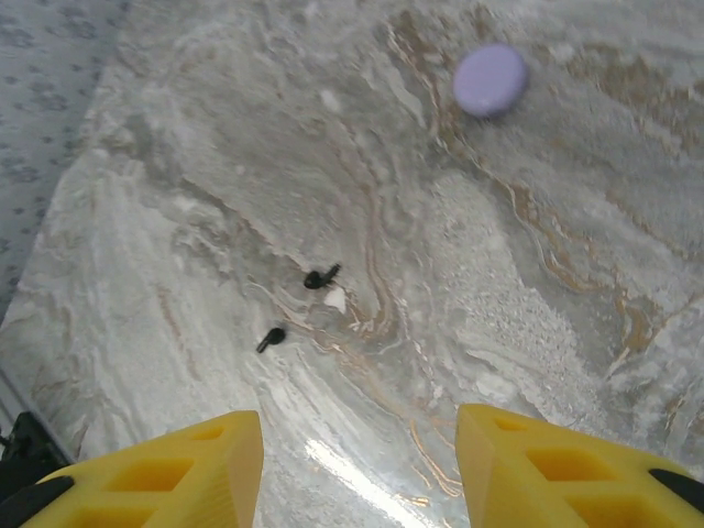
Q: Need to know the nearer one: point (x=209, y=484) or the lilac disc at (x=490, y=80).
A: Point (x=209, y=484)
Q: Which is more close to camera, point (x=656, y=395) or point (x=491, y=193)?
A: Point (x=656, y=395)
Q: Okay, point (x=250, y=57) versus the bench at (x=528, y=331): which one's closer to the camera?
A: The bench at (x=528, y=331)
Q: How far off is the bench at (x=528, y=331) from the lilac disc at (x=490, y=80) in meters? Roughly is fine.
A: 0.17 m
Q: Report the depth value at point (x=114, y=336). [meters] Roughly is fine.
A: 0.48 m
Q: Looking at this photo, what's the depth of point (x=169, y=121) in meters? Roughly is fine.
A: 0.51 m
Q: what is distance of point (x=89, y=53) to the camera
[meters] Roughly is fine.
A: 0.64 m
